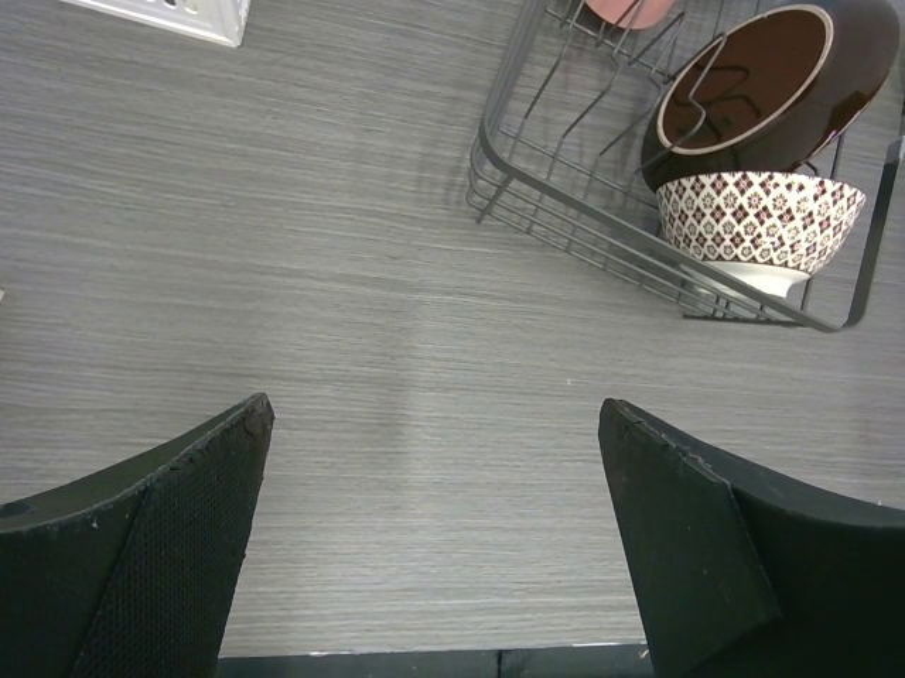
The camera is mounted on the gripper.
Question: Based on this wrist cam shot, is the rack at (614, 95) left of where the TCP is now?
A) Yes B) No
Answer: B

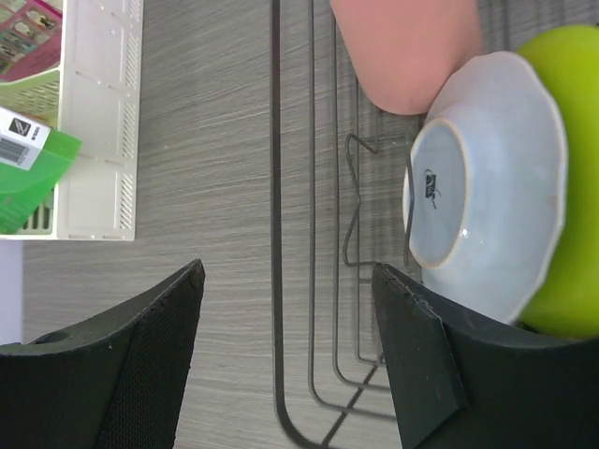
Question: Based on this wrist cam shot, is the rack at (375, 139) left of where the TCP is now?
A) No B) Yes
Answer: A

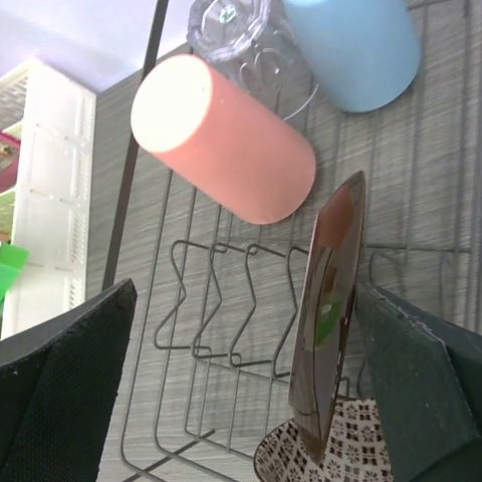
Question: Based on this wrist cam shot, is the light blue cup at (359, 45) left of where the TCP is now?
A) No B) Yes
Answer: A

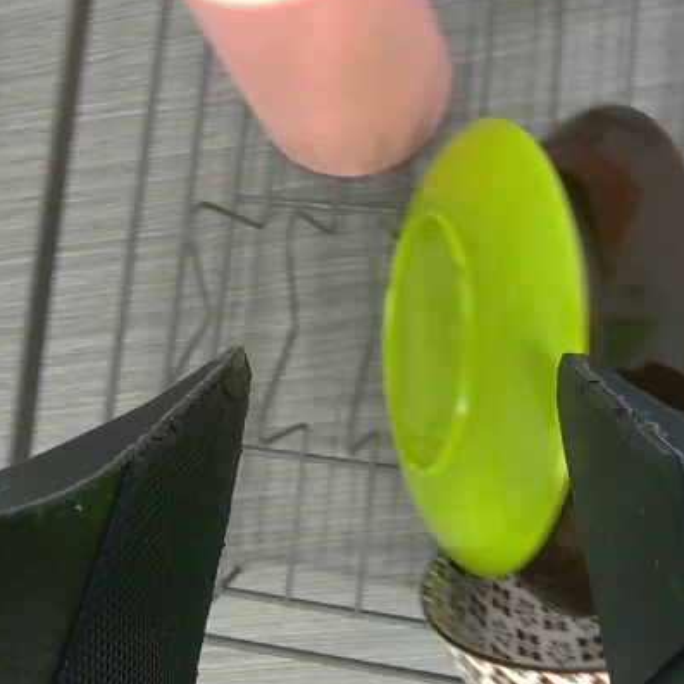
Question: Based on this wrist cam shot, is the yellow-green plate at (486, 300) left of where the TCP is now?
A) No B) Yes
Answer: A

